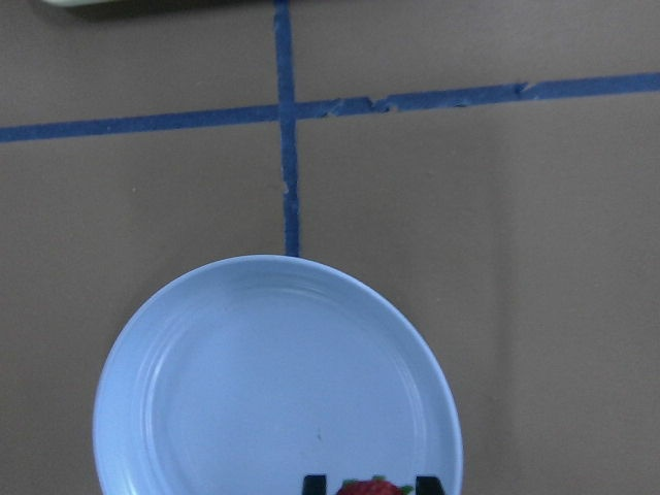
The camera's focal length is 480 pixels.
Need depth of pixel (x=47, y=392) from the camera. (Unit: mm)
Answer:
301
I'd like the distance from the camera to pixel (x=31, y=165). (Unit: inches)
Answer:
11.9
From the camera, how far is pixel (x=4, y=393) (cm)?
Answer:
30.6
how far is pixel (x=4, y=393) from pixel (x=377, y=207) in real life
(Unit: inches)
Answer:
10.5
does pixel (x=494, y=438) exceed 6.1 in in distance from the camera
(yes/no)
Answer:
Yes.
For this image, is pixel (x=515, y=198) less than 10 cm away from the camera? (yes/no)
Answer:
No.
